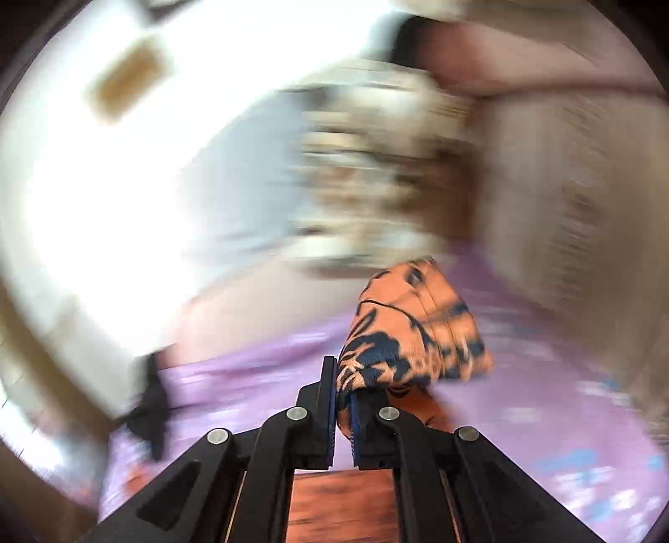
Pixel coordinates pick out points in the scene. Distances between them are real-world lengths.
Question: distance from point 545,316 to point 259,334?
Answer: 50.2 centimeters.

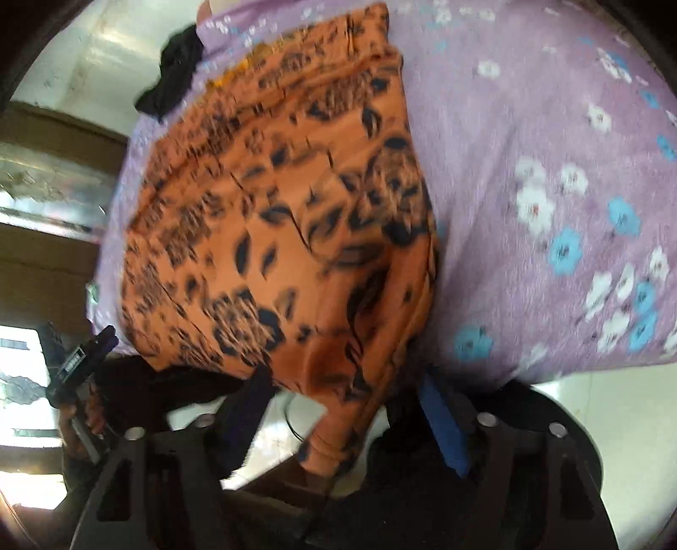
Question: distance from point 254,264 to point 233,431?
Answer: 12.0 centimeters.

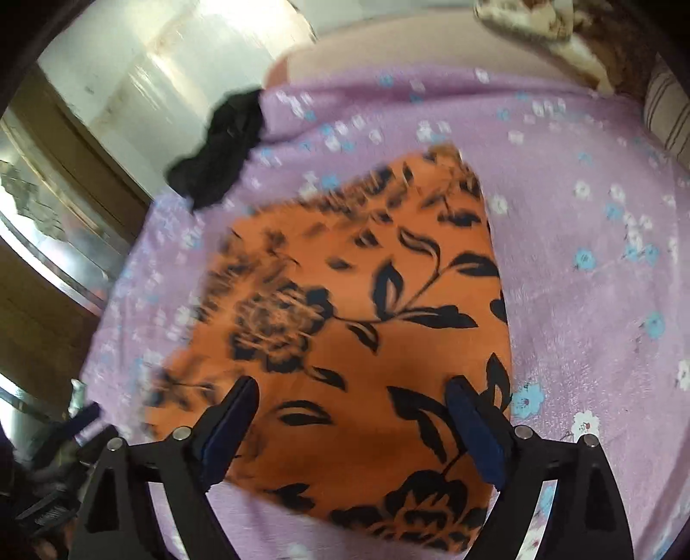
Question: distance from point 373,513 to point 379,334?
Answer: 9.7 centimeters.

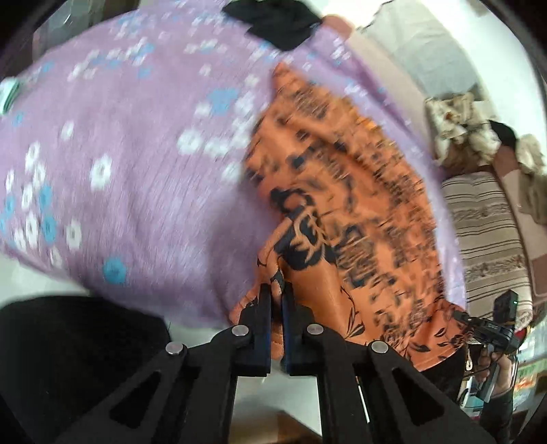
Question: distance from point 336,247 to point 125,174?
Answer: 20.6 centimeters.

